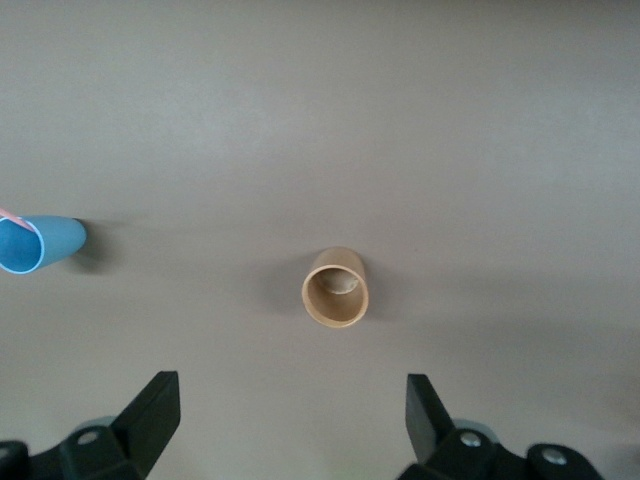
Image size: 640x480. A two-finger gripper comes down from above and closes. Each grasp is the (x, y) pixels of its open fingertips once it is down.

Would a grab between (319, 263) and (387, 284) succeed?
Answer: No

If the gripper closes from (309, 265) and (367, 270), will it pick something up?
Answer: Yes

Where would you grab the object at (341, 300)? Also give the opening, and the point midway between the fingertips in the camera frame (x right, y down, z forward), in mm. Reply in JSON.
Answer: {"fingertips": [[309, 267], [367, 274]], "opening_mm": 90, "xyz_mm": [25, 45, 599]}

